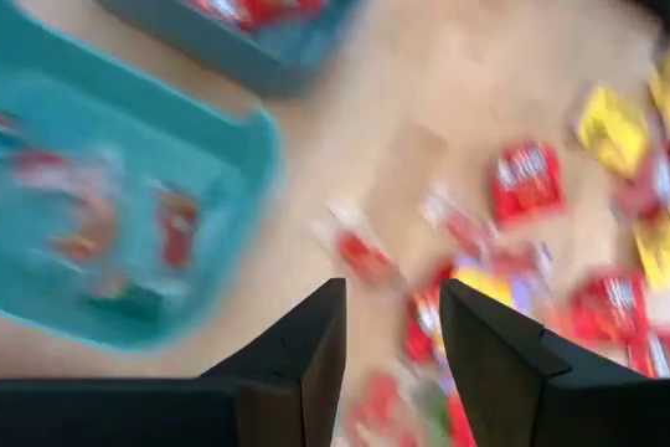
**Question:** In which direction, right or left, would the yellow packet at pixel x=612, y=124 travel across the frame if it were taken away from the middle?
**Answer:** Right

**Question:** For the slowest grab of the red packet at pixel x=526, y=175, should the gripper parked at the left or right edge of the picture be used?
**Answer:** Left

